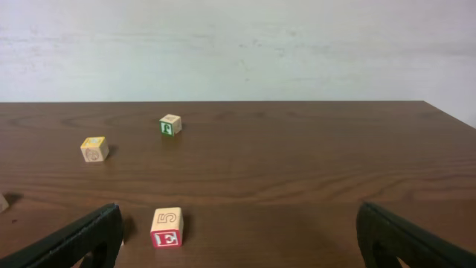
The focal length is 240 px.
the block at <167, 222> offset left or right: left 7.5 cm
gripper advance to level with the block at <167, 222>: 12.5 cm
TCP vertical move in camera frame for the block at <167, 222>: down
